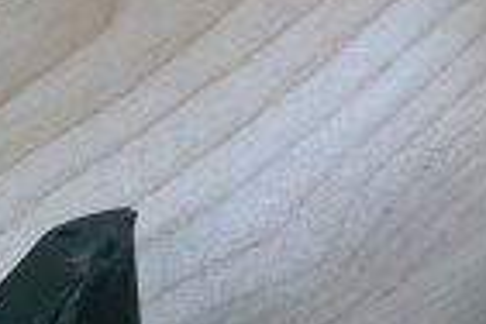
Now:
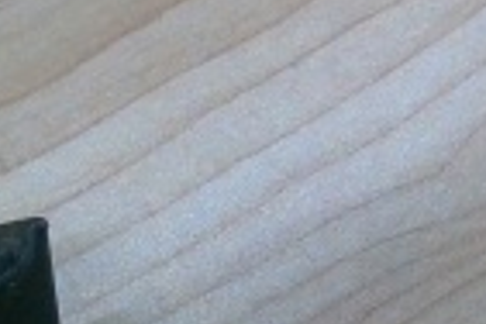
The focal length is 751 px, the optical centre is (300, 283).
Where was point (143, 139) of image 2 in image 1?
out of view
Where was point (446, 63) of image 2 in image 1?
[289, 121]
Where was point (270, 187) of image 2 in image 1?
hidden
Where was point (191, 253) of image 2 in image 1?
out of view
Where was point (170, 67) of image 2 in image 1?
[26, 144]
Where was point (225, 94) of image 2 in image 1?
[76, 168]
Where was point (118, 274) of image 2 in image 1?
out of view
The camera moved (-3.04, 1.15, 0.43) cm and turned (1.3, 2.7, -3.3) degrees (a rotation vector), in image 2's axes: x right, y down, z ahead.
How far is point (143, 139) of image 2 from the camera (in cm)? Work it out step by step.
Match in image 1: out of view, so can't triangulate
Depth by eye ≈ 11.6 cm
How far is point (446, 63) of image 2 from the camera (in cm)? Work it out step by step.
Match in image 1: (289, 121)
Lens distortion: small
Without the rotation = (289, 121) rotated by (-1.3, -2.7, 3.3) degrees = (263, 137)
Disparity in x = 263 − 446 = -183 px
Pixels from centre = 263 − 300 = -37 px
Depth = (focal length × move right − pixels from centre × move ahead) ÷ disparity = (751 × (-3.04) − (-37) × 0.43) ÷ (-183) = (-2283.04 − (-15.91)) ÷ (-183) = -2267.13 ÷ (-183) = 12.4 cm
